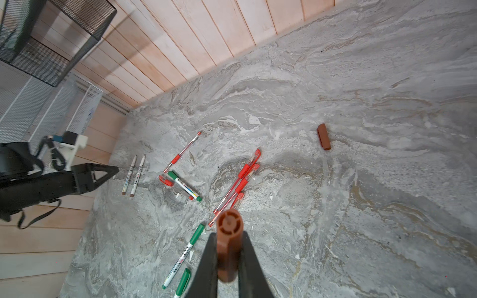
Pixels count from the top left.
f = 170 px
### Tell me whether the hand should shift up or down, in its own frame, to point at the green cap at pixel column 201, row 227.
To aim directly at the green cap at pixel column 201, row 227, the end effector must shift, in its own frame, down.

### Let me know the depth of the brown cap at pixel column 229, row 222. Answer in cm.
The distance between the camera and the brown cap at pixel column 229, row 222 comes out to 7.4 cm.

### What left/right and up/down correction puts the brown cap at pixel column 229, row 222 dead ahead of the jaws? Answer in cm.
Getting the TCP in line with the brown cap at pixel column 229, row 222 takes 0.2 cm right and 2.6 cm up.

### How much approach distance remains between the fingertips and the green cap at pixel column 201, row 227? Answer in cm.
To be level with the green cap at pixel column 201, row 227, the gripper must still advance 16.9 cm.

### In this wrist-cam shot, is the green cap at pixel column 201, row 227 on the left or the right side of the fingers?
To reach the green cap at pixel column 201, row 227, the hand has to go left.

